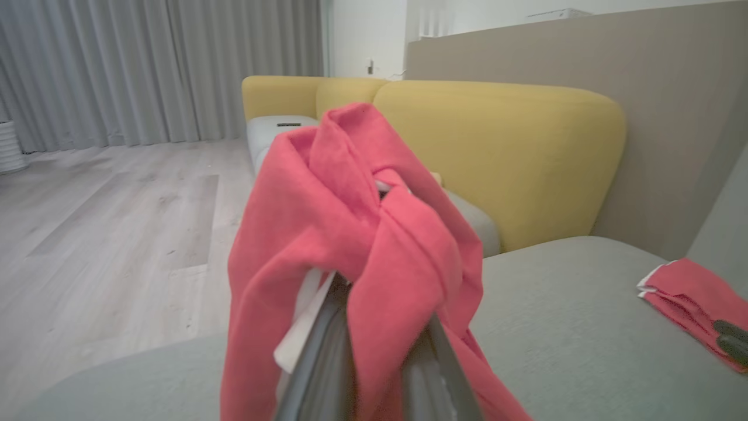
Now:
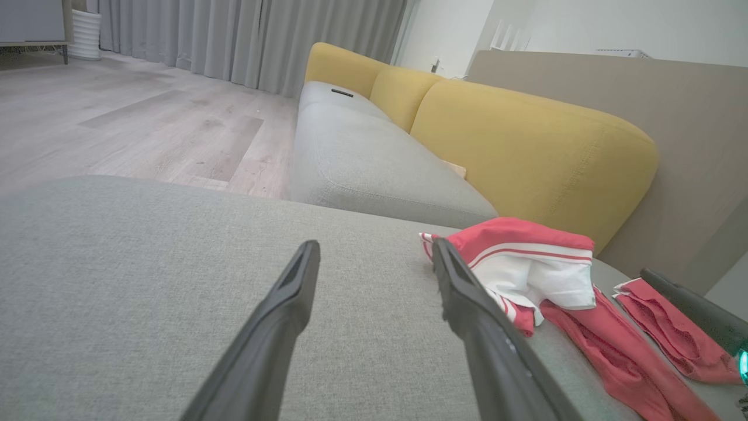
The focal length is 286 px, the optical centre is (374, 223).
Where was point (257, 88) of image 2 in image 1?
[200, 139]
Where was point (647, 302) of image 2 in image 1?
[677, 297]
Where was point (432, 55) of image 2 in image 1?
[364, 57]
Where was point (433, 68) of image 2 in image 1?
[369, 69]
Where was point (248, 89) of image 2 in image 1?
[191, 143]
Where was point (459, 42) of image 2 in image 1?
[386, 39]
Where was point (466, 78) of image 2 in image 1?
[406, 74]
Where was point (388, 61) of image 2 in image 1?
[321, 70]
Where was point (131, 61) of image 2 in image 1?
[61, 156]
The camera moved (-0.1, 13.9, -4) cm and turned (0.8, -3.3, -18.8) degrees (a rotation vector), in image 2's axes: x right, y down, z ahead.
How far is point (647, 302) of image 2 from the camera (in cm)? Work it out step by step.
Match in image 1: (677, 297)
Lens distortion: too large to triangulate
Estimated depth ~ 41.1 cm
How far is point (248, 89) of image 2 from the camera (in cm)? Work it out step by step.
Match in image 1: (191, 143)
Lens distortion: small
With the camera's turn undone = (191, 143) rotated by (-0.8, 3.3, 18.8) degrees = (247, 100)
Shift in y = 100 - 89 = 11 px
Pixels from centre = 100 - 223 = -123 px
Depth = (focal length * move down - pixels from centre * move ahead) / shift = (286 * 13.9 - (-123) * (-4)) / 11 = (3975.4 - 492) / 11 = 3483.4 / 11 = 316.7 cm
